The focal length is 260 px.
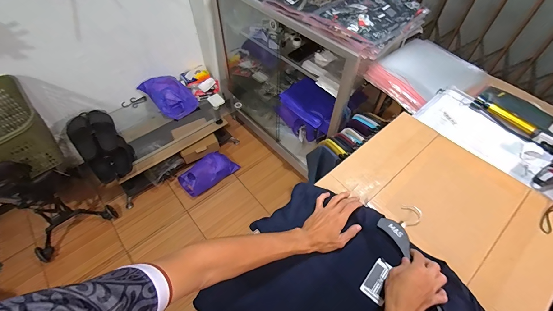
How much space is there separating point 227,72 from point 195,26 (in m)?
0.343

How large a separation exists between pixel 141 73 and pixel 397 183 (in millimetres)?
1623

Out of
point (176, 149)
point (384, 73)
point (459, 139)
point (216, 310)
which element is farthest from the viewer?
point (176, 149)

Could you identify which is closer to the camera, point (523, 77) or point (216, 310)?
point (216, 310)

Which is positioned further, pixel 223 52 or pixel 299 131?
pixel 223 52

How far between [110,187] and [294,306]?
1.693 meters

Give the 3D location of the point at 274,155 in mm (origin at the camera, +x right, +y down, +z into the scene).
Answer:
(-18, 2, 1935)

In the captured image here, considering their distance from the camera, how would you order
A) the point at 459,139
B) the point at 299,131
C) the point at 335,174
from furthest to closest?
the point at 299,131, the point at 459,139, the point at 335,174

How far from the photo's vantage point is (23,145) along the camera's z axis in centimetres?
112.3

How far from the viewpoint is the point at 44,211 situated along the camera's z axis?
52.43 inches

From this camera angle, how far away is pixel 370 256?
58.2 cm

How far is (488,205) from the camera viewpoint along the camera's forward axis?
0.654m

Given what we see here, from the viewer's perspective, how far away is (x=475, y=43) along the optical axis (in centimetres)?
172.9

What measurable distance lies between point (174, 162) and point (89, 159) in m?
0.468

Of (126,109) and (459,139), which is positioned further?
(126,109)

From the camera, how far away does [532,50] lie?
1533 mm

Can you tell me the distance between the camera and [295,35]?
1425mm

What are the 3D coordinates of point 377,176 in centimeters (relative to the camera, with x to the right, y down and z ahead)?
(27.1, 5.6, 70.8)

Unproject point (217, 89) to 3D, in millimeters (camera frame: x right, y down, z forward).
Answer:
(-409, -456, 1814)

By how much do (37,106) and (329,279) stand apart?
1.689 meters

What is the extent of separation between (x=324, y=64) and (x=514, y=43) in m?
1.226

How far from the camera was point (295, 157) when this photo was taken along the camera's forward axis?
1852mm

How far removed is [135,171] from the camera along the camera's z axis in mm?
1581
